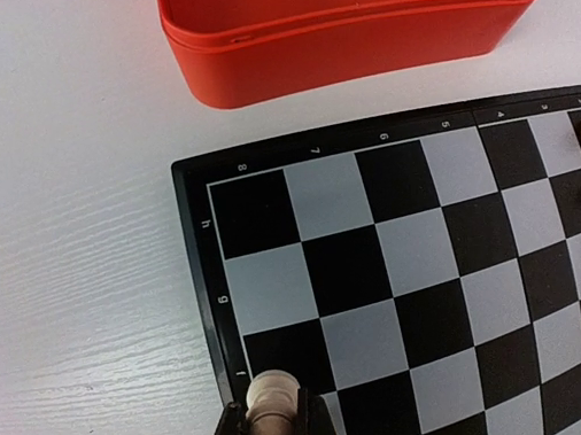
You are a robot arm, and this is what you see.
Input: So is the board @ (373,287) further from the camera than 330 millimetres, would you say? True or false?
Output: False
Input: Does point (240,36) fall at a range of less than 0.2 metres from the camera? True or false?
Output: True
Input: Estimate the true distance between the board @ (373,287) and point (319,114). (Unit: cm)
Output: 8.5 centimetres
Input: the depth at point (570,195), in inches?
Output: 6.6 inches
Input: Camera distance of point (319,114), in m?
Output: 0.185 metres
